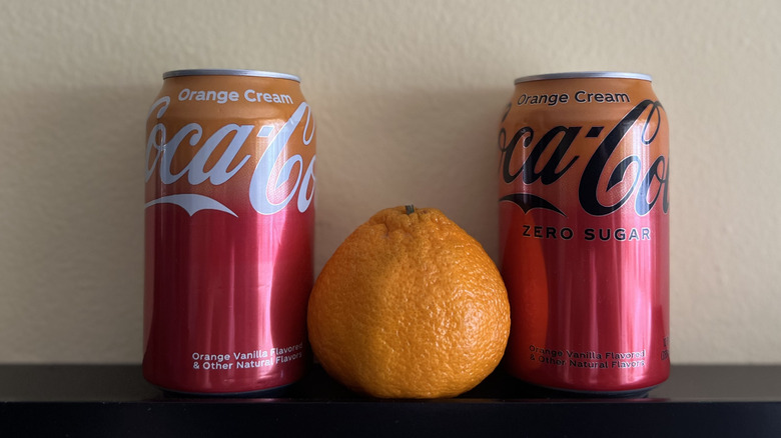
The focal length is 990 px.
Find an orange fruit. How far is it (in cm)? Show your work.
Position in the image: (410, 308)
Edges: (309, 308), (508, 308)
Size in pixels = 508 − 309 = 199 px
Real size ≈ 7.4 cm
Distance from the camera = focal length × real size / size in pixels = 990 × 7.4 / 199 = 36.8 cm
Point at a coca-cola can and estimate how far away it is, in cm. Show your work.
Position in the image: (227, 232)
Edges: (224, 394), (233, 70)
Size in pixels = √((233 − 224)² + (394 − 70)²) = 324 px
Real size ≈ 12.4 cm
Distance from the camera = focal length × real size / size in pixels = 990 × 12.4 / 324 = 37.9 cm
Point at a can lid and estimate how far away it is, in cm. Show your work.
Position in the image: (229, 73)
Edges: (163, 73), (300, 78)
Size in pixels = √((300 − 163)² + (78 − 73)²) = 137 px
Real size ≈ 5.3 cm
Distance from the camera = focal length × real size / size in pixels = 990 × 5.3 / 137 = 38.3 cm
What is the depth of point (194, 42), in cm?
43.2
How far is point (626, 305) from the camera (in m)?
0.384
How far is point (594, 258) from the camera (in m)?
0.381
